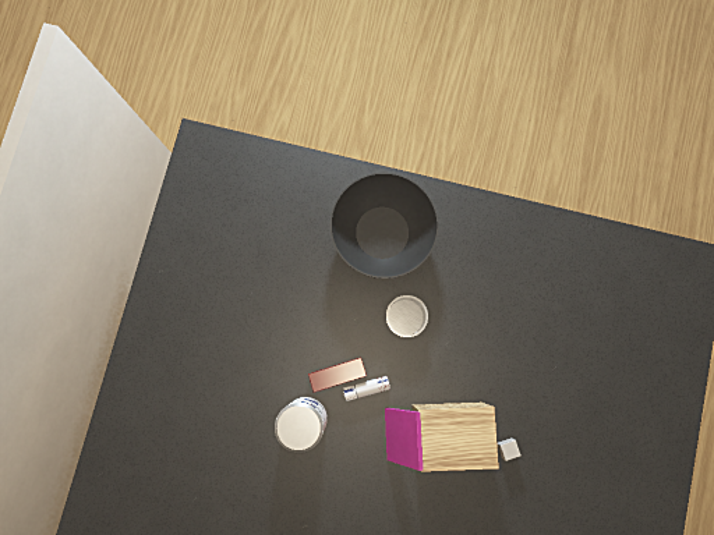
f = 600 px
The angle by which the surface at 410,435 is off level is 66 deg.
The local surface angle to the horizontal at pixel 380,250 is 1 deg.
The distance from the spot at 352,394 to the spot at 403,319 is 14.2 cm.
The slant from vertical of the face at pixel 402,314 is 90 deg.
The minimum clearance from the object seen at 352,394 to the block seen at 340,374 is 0.7 cm.
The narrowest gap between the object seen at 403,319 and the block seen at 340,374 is 6.2 cm.
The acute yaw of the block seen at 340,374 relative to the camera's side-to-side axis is 17 deg.
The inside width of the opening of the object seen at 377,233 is 16.0 cm.
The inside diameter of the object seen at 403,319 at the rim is 5.8 cm.
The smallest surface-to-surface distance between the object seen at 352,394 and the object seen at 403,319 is 6.4 cm.
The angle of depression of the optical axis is 81 deg.
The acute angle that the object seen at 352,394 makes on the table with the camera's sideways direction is 15 deg.
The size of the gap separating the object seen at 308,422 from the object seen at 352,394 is 3.5 cm.
